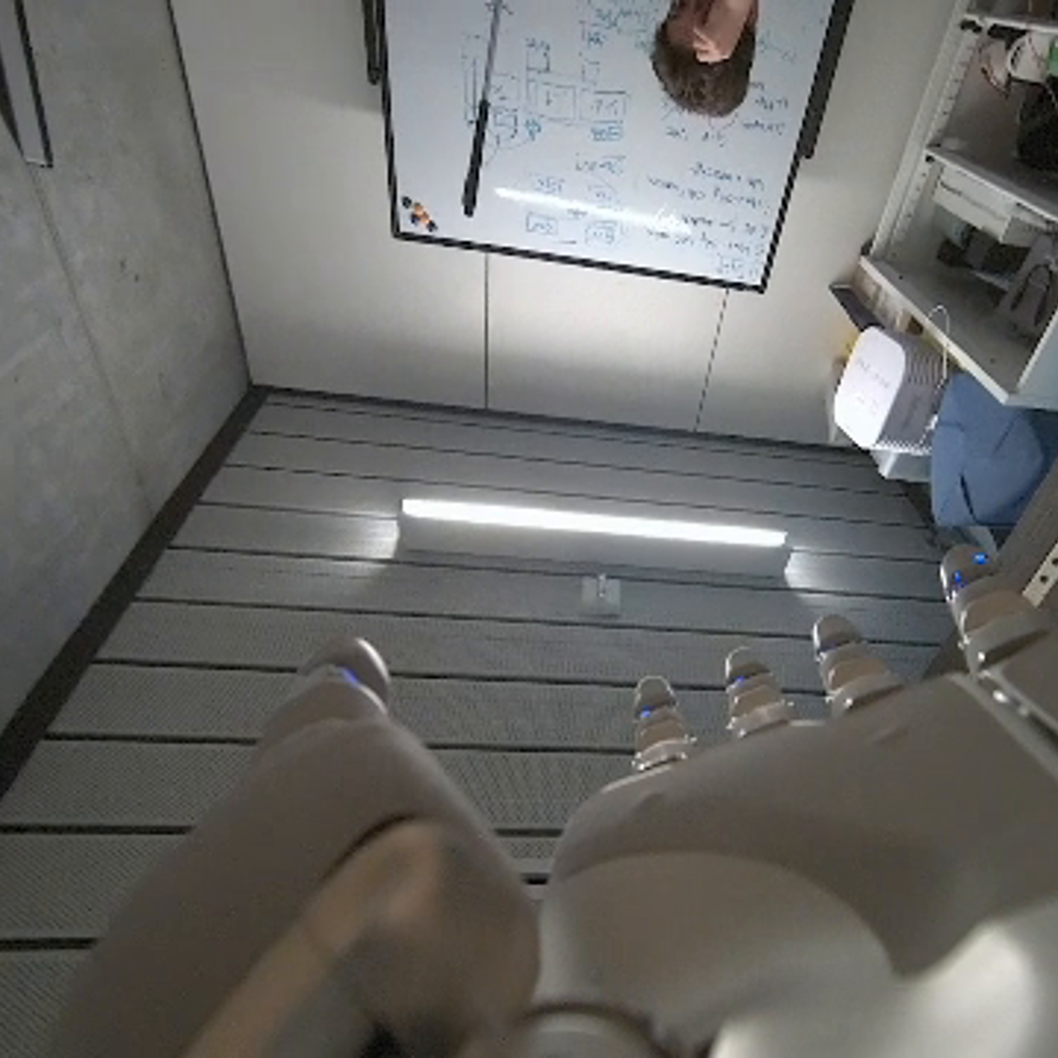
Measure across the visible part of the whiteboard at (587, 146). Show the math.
Real span ≈ 120.9 cm
Edge pixels: (389, 146), (803, 146)
Apparent span = 803 − 389 = 414 px
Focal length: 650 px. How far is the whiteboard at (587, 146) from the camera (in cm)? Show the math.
Depth = focal length × real span ÷ apparent span = 650 × 120.9 ÷ 414 = 189.8 cm
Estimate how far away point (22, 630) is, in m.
1.434
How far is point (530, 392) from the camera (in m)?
2.639
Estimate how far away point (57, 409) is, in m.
1.507
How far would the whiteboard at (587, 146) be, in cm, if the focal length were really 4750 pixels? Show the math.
Depth = focal length × real span ÷ apparent span = 4750 × 120.9 ÷ 414 = 1387.1 cm
